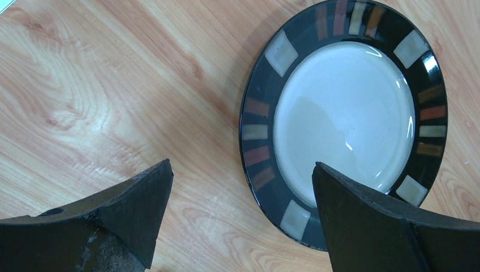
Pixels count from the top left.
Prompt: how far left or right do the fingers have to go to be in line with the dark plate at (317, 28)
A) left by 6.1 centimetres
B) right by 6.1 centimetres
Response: B)

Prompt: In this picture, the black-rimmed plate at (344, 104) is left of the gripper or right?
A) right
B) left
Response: A)

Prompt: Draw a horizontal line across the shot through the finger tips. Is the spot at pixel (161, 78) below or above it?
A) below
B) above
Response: B)

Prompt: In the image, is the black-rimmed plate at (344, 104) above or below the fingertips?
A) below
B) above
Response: B)

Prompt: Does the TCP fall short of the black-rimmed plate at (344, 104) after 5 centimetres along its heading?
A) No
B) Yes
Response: B)

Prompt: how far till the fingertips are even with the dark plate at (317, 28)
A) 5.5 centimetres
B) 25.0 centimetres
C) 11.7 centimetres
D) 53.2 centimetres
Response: C)

